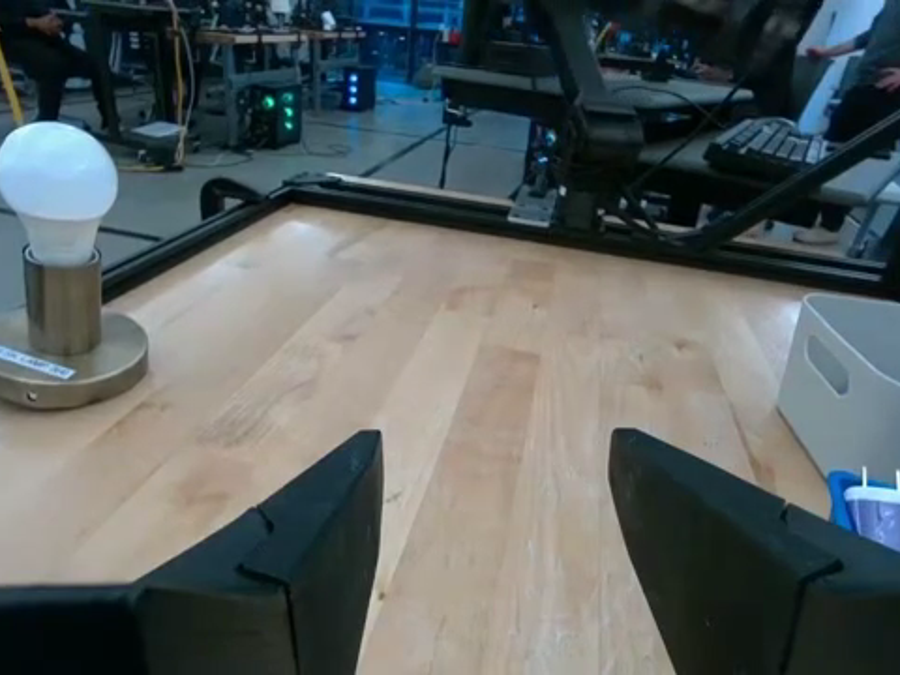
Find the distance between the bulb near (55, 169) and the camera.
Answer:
The bulb near (55, 169) sits about 32.1 centimetres away.
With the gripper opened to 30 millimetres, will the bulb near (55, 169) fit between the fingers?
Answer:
no
